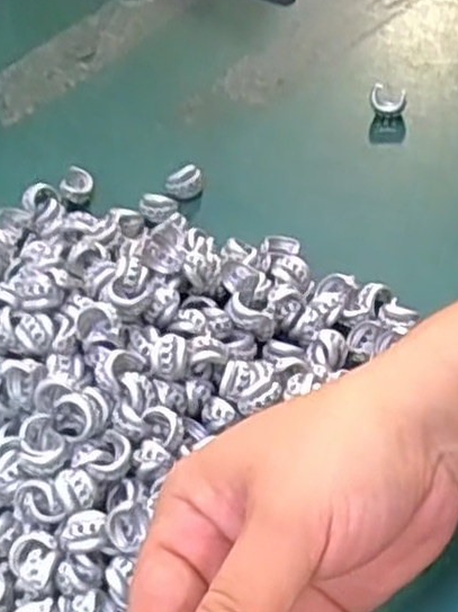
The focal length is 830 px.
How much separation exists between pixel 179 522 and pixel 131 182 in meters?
0.223

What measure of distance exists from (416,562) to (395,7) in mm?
341

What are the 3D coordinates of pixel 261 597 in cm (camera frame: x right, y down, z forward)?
(0.8, 7.4, 20.6)

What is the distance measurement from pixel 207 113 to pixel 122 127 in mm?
45

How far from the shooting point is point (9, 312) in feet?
1.126

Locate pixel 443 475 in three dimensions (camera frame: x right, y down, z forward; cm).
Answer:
(6.3, 5.0, 23.7)

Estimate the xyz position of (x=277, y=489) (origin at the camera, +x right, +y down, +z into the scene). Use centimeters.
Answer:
(1.3, 4.8, 21.2)

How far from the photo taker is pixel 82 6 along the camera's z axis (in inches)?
20.39

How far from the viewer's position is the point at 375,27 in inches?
18.31

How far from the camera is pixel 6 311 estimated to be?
13.53 inches

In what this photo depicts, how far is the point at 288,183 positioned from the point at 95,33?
6.69 inches

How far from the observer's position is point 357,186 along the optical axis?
0.400 m

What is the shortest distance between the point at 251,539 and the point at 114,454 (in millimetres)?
116

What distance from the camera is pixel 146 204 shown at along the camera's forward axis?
398 millimetres

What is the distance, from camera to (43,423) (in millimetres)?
315

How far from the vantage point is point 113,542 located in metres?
0.291

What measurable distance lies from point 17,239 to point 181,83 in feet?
0.429

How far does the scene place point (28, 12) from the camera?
0.526m
